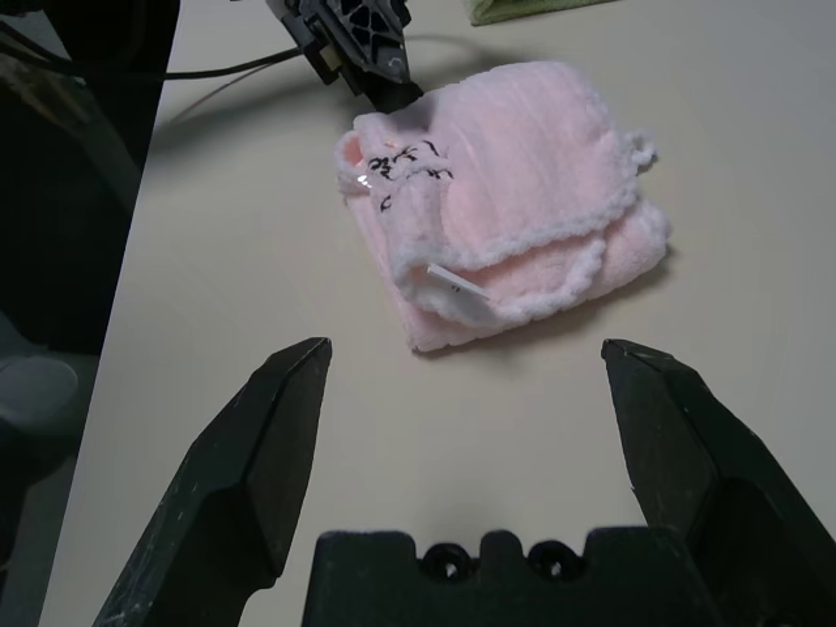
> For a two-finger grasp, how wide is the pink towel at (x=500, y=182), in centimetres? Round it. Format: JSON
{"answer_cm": 17}
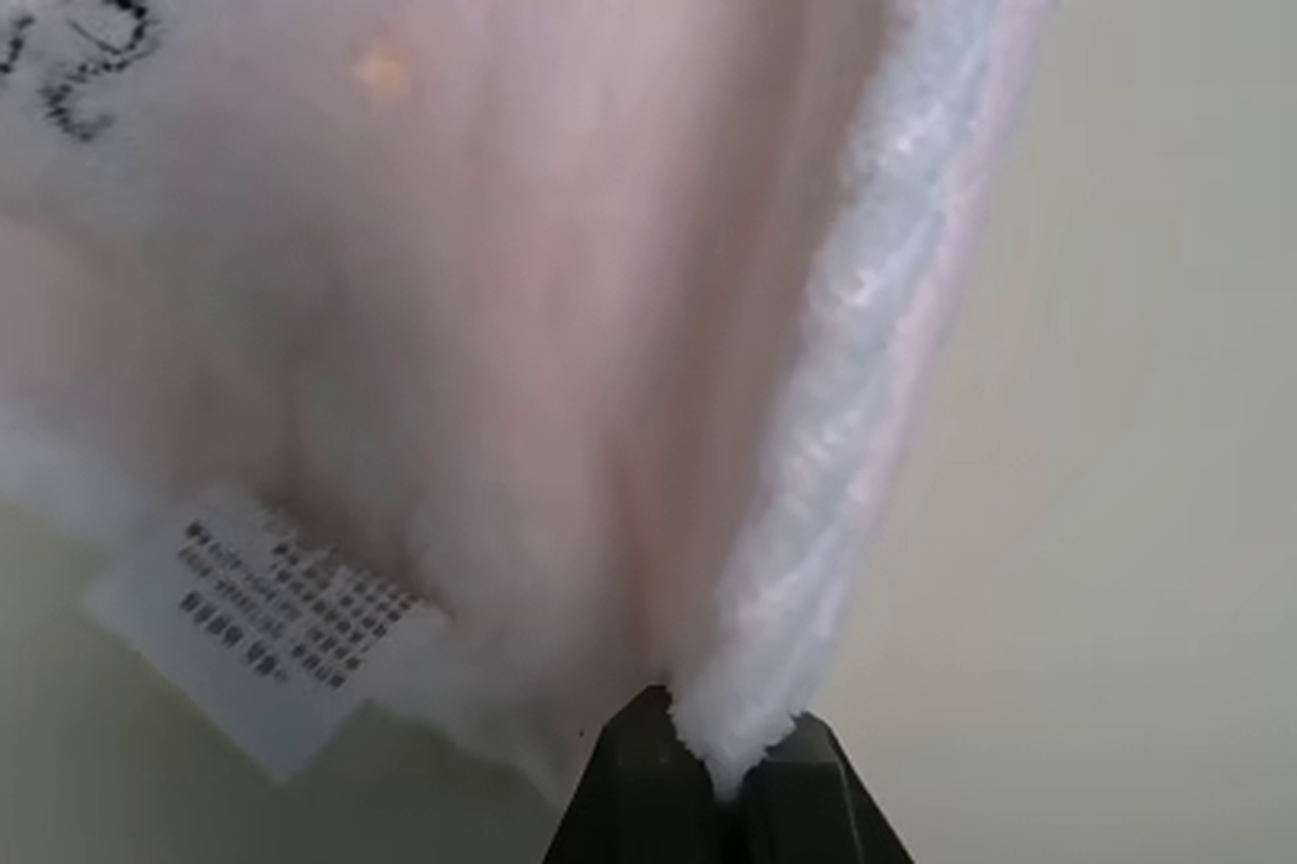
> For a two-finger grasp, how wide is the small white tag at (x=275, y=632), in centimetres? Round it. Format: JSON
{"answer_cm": 3}
